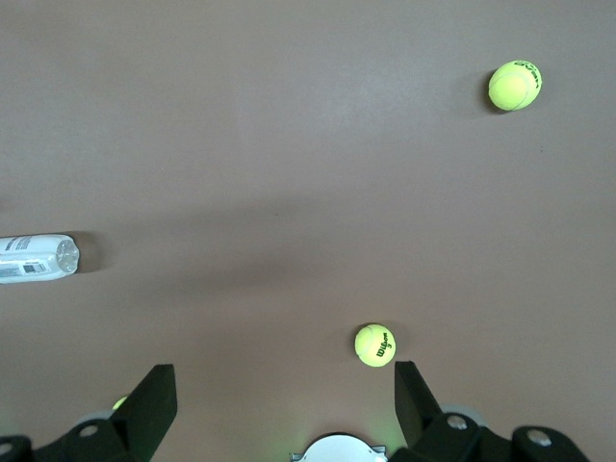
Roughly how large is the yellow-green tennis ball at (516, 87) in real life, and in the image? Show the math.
Physical size ≈ 6.5 cm
Opposite edges: (498, 69), (531, 101)
Apparent size = sqrt((531 - 498)^2 + (101 - 69)^2) = 46 px
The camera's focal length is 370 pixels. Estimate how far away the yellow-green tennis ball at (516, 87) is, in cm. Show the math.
Depth = focal length * physical size / apparent size = 370 * 6.5 / 46 = 52.3 cm
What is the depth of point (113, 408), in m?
0.711
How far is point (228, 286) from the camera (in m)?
0.650
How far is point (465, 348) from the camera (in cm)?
67.2
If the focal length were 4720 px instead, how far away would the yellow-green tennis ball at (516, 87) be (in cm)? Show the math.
Depth = focal length * physical size / apparent size = 4720 * 6.5 / 46 = 667.0 cm
